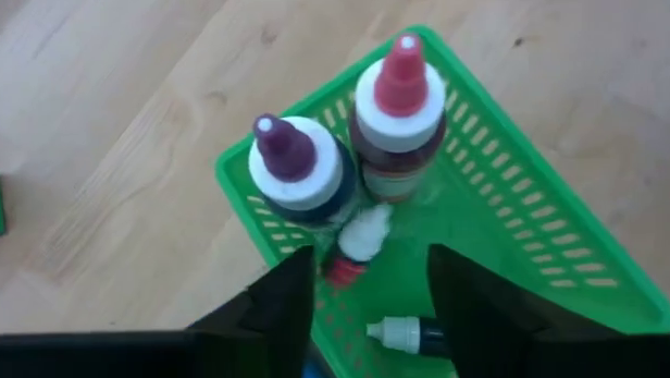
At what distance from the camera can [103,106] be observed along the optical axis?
23.0 cm

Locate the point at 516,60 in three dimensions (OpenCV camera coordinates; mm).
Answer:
(105, -74, 203)

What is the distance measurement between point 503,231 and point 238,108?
167 mm

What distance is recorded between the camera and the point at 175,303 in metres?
0.20

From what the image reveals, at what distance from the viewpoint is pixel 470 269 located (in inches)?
3.34

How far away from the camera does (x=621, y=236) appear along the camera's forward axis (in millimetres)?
177

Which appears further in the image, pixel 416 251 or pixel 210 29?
pixel 210 29

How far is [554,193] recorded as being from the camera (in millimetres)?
132

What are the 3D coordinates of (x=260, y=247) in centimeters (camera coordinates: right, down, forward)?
(-2.9, 2.3, 13.8)

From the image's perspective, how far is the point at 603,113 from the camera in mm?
191

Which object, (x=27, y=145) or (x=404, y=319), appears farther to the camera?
(x=27, y=145)

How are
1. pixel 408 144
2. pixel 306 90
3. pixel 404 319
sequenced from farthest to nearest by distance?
pixel 306 90 > pixel 404 319 > pixel 408 144

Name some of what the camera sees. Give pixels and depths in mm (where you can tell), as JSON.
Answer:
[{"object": "green basket", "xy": [530, 223], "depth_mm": 157}, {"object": "white cap", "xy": [356, 245]}]

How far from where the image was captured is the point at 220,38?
230 millimetres

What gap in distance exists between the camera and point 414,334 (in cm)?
16.3

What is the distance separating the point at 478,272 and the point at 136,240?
19.8 centimetres

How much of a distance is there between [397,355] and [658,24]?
9.17 inches

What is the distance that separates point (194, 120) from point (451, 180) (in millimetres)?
159
